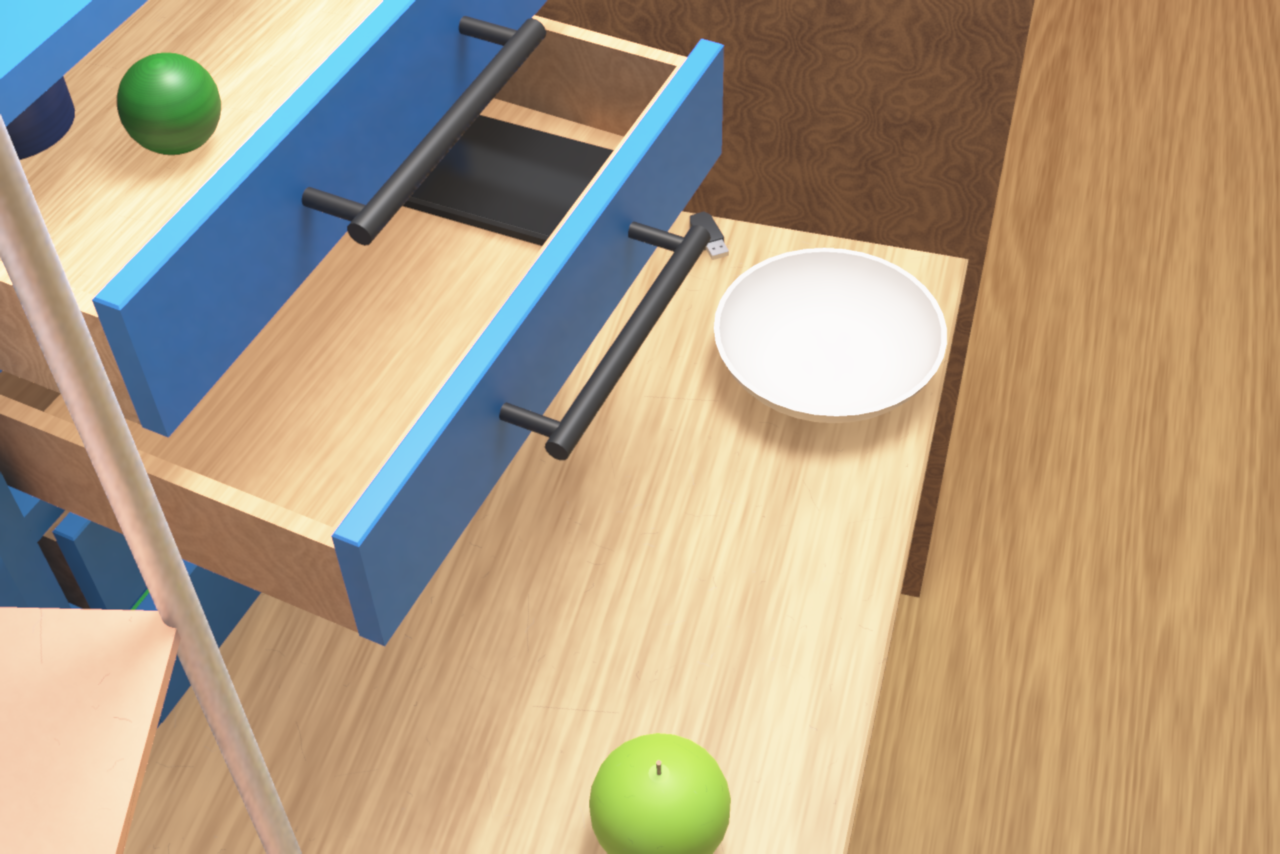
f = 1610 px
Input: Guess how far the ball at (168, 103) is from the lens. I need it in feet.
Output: Its depth is about 2.2 feet.
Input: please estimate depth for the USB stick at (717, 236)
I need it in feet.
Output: 3.5 feet from the camera.
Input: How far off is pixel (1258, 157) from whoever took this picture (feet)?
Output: Roughly 7.6 feet.
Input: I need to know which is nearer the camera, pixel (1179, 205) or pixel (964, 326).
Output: It looks like pixel (964, 326) is nearer.
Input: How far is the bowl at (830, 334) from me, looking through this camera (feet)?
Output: Its depth is about 3.3 feet.
